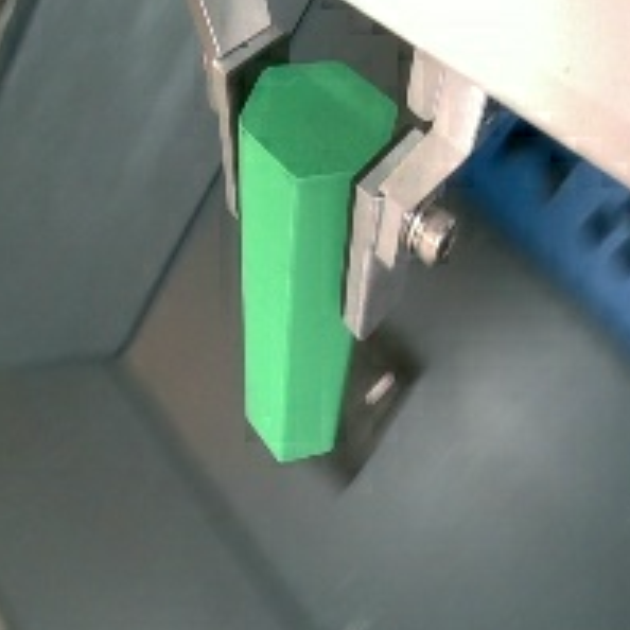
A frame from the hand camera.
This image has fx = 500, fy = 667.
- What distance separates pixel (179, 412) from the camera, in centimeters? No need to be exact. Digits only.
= 55
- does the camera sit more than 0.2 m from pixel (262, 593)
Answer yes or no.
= Yes
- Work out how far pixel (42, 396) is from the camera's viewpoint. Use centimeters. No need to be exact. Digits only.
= 54
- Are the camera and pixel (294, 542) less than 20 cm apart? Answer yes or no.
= No
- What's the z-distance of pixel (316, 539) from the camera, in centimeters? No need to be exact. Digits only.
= 49
